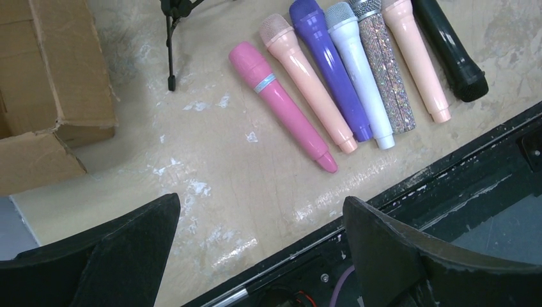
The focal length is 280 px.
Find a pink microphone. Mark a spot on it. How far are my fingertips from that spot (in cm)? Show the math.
Where the fingertips would meet: pixel (260, 200), depth ≈ 14.8 cm
Pink microphone: pixel (251, 65), depth ≈ 38.4 cm
Forward = object depth - fingertip depth = 38.4 - 14.8 = 23.6 cm
Right of the fingertips ≈ -2.5 cm
Down from the fingertips ≈ -14.8 cm
Distance = √(forward² + right² + down²) = √(23.6² + (-2.5)² + (-14.8)²) = 28.0 cm
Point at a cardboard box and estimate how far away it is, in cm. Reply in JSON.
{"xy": [68, 63], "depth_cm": 28.1}
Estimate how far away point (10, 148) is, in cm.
26.2
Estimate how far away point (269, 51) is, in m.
0.407
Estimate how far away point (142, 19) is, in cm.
40.3
